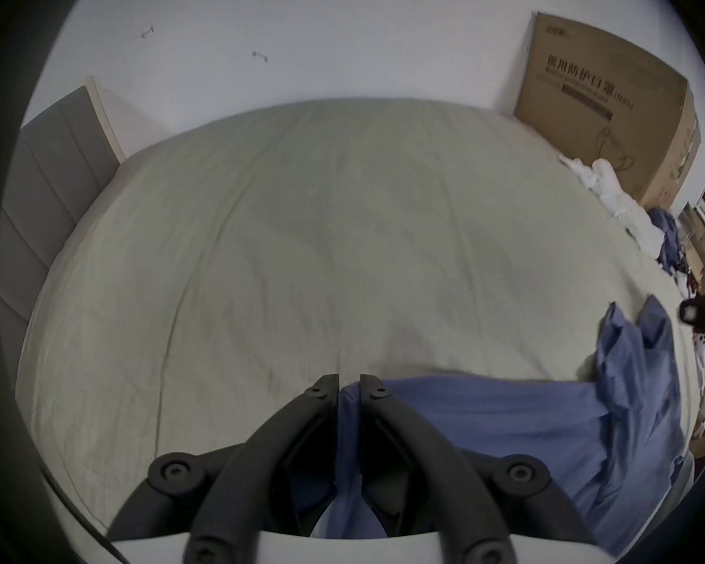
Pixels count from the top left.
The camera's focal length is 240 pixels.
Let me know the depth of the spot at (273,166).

0.318 metres

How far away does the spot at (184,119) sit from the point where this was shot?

0.510 metres

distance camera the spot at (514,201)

0.282 metres

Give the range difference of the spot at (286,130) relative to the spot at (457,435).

0.275 metres

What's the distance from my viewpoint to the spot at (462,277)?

0.208 metres

